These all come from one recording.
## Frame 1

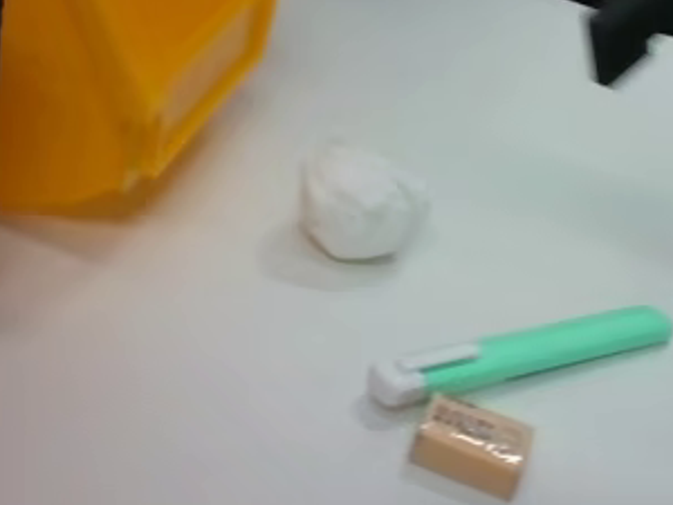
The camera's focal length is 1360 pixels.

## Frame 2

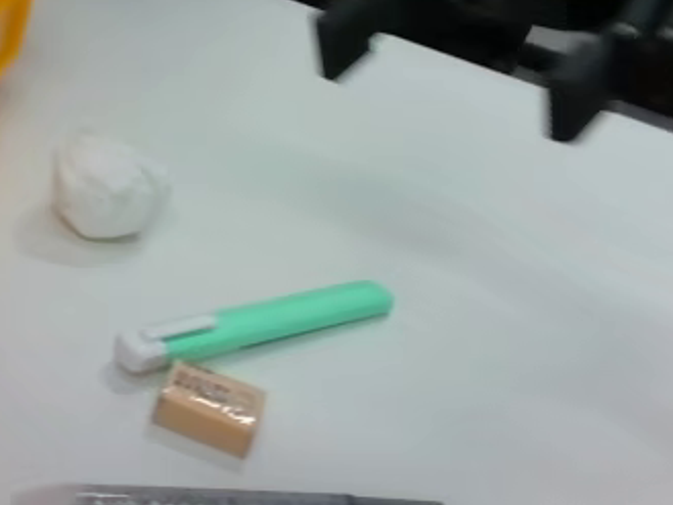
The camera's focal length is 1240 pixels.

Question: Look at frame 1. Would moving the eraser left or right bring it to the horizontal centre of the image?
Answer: Left.

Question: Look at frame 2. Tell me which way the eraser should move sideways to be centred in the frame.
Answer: Right.

